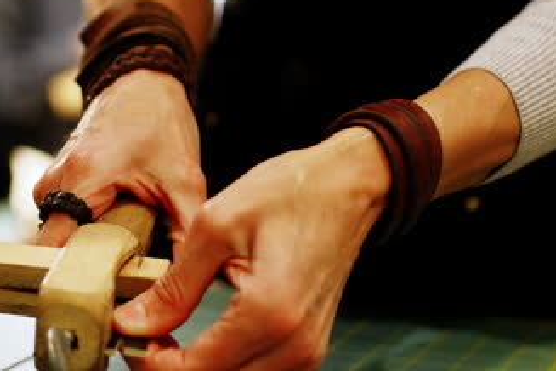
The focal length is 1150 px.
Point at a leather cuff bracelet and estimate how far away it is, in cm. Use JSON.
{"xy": [402, 157], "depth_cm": 59.1}
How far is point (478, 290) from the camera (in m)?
0.837
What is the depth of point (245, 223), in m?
0.557
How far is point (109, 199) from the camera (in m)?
0.675
